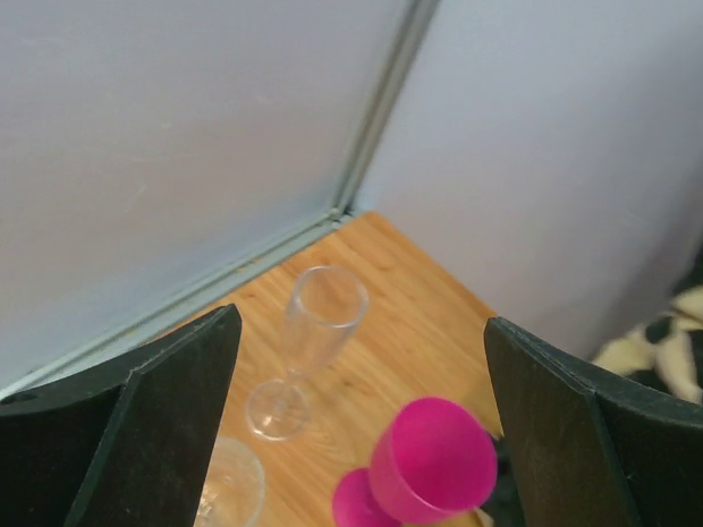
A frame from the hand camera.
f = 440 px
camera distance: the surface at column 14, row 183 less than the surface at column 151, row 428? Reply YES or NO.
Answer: NO
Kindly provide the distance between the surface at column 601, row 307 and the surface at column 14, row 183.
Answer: around 61.8 cm
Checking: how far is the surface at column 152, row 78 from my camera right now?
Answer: around 33.9 cm
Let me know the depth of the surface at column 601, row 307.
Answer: around 55.7 cm
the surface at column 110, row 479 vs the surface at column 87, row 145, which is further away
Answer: the surface at column 87, row 145
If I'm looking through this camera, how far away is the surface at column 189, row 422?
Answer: around 11.0 cm
